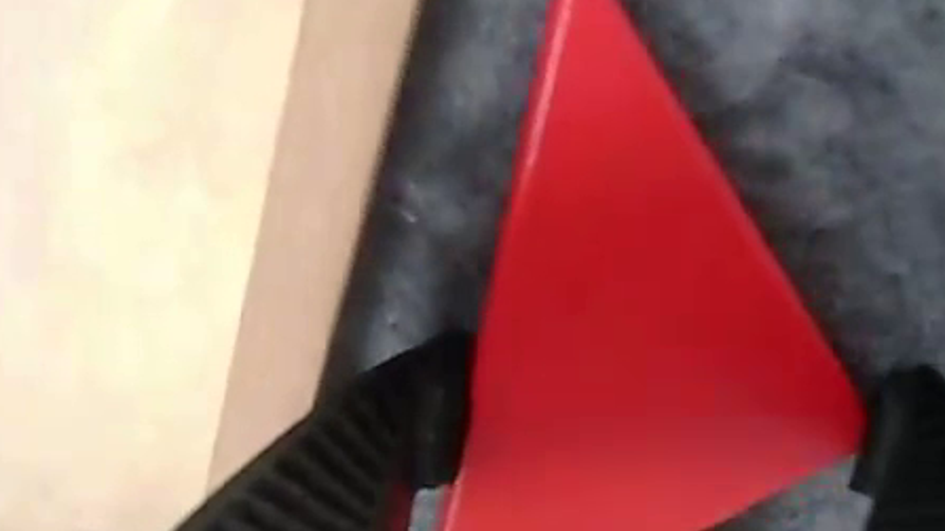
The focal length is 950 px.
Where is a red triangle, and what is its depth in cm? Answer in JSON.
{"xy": [660, 383], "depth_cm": 10.8}
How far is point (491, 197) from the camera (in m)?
0.108
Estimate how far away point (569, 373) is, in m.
0.107
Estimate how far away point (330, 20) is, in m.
0.090
